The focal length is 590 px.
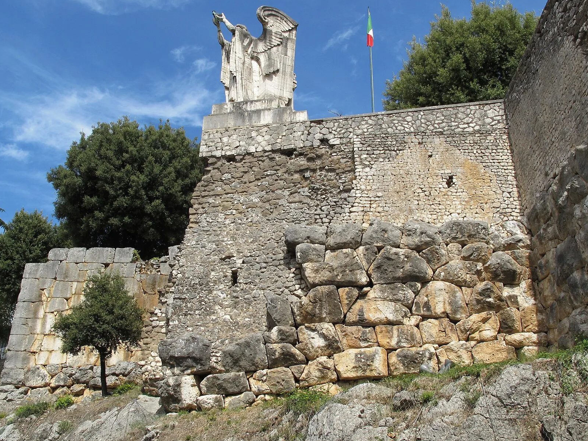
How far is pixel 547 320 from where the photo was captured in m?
9.18

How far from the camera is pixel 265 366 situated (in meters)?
9.41

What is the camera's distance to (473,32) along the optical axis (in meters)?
20.4

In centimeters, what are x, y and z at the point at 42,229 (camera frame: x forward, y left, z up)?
(1839, 799, -30)

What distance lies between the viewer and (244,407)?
9.17 meters

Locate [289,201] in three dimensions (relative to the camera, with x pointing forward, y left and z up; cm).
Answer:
(1287, 11, 42)

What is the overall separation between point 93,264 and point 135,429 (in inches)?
220

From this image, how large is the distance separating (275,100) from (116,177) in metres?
6.92

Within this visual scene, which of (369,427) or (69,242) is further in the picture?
(69,242)

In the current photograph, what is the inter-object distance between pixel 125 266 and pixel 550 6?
412 inches

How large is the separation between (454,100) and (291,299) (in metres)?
11.9

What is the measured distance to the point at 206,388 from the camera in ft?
31.2

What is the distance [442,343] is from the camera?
9.06 meters

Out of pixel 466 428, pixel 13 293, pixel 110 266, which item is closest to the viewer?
pixel 466 428

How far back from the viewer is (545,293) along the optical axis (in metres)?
9.27

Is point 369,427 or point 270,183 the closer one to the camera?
point 369,427

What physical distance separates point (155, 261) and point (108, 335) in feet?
8.48

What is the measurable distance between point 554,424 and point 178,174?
609 inches

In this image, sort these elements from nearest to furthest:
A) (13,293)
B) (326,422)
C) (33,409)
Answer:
(326,422) < (33,409) < (13,293)

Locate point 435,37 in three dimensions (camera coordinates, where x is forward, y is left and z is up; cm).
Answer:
(2081, -497, 647)

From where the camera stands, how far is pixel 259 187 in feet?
43.5

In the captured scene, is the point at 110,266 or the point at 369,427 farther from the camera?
the point at 110,266

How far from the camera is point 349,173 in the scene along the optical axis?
12.9m
